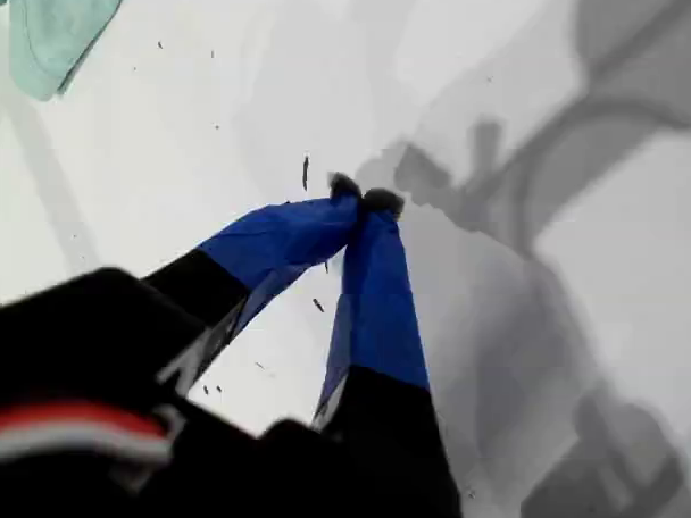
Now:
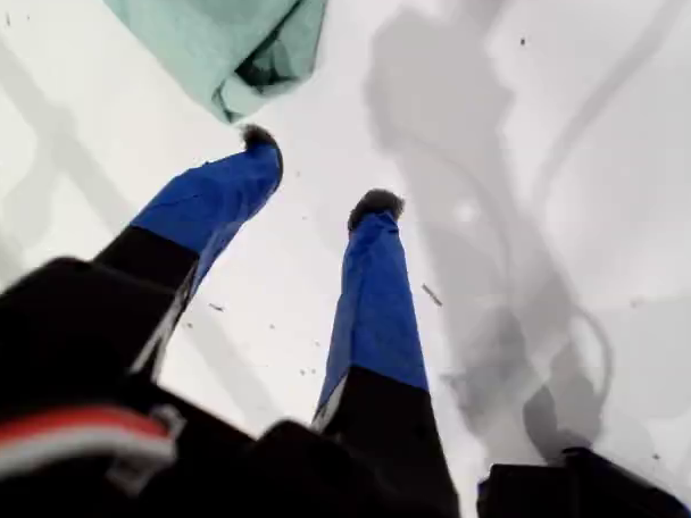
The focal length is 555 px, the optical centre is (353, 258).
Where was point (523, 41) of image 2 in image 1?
out of view
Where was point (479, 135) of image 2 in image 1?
[404, 34]
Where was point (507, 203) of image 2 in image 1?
[449, 149]
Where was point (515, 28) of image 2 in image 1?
out of view
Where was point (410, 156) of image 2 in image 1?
[312, 80]
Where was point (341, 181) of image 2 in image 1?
[230, 129]
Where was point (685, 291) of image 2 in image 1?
out of view
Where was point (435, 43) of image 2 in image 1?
out of view
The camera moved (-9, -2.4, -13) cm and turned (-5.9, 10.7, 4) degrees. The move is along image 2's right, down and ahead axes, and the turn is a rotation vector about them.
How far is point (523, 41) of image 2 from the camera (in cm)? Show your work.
Match in image 1: out of view, so can't triangulate
Estimated depth ≈ 28.2 cm
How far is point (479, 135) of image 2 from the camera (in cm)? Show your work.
Match in image 1: (404, 34)
Lens distortion: small
Without the rotation = (404, 34) rotated by (5.9, -10.7, -4) degrees = (281, -36)
Shift in x = 281 - 479 = -198 px
Pixels from centre = 281 - 353 = -72 px
Depth = (focal length · move right - pixels from centre · move ahead) / shift = (555 · (-9) - (-72) · (-13)) / (-198) = (-4995 - 936) / (-198) = -5931 / (-198) = 30.0 cm
